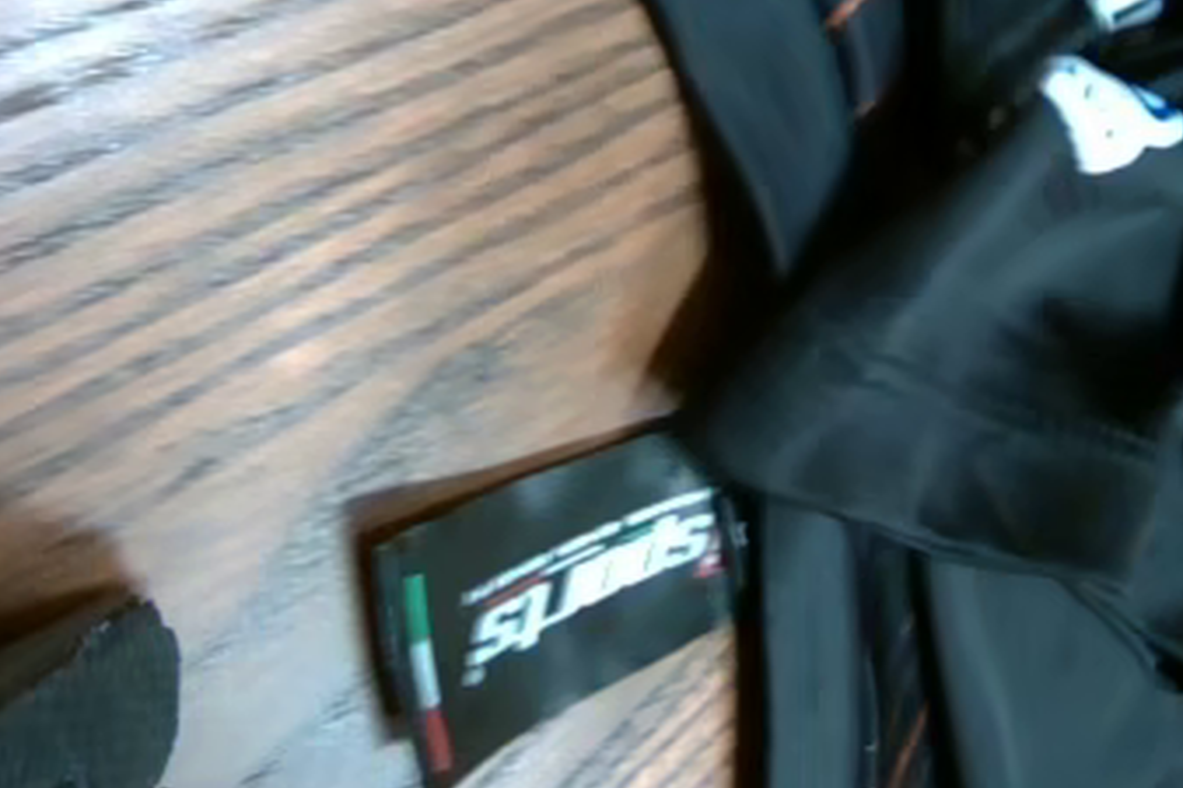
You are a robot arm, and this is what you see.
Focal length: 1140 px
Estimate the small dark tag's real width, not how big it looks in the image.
approx. 0.040m
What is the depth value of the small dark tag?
approx. 0.120m
